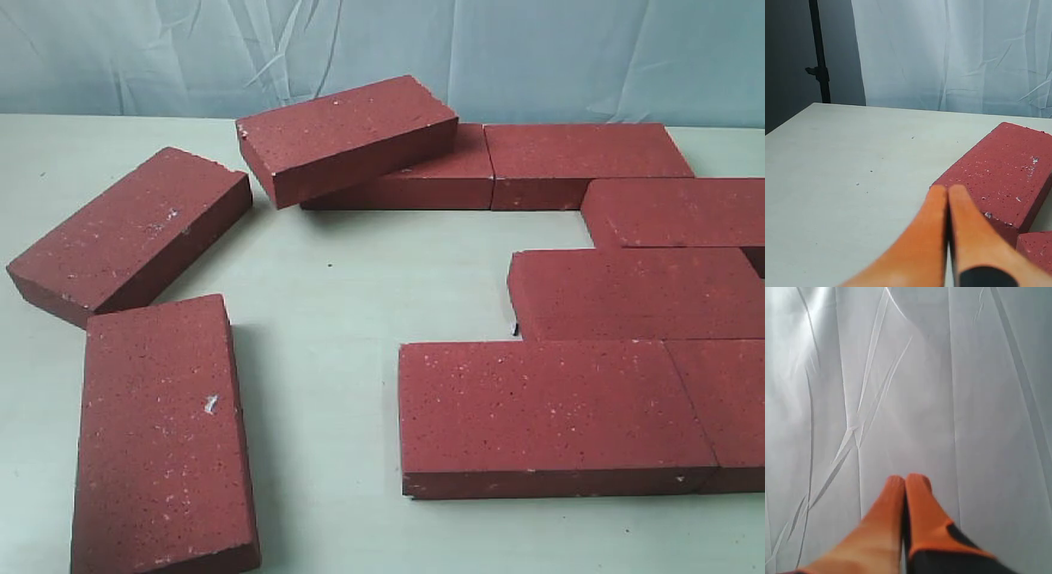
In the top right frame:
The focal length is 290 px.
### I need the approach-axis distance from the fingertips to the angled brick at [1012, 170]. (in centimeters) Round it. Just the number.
26

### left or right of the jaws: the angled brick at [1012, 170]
right

